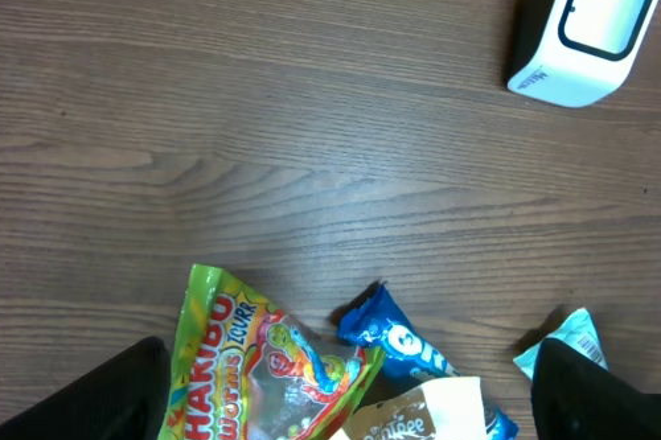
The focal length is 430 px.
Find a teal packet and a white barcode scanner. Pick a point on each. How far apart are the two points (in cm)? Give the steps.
Teal packet: at (574, 333), depth: about 40.3 cm
White barcode scanner: at (588, 9), depth: about 34.8 cm
Offset across the image: about 28.1 cm
Depth offset = 40.3 - 34.8 = 5.5 cm
Distance = sqrt(offset across the image^2 + depth offset^2) = sqrt(28.1^2 + 5.5^2) = 28.6 cm
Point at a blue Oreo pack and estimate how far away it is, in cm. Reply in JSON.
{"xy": [374, 327], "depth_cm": 34.8}
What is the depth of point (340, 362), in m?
0.319
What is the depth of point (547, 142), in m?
0.420
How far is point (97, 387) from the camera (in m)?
0.070
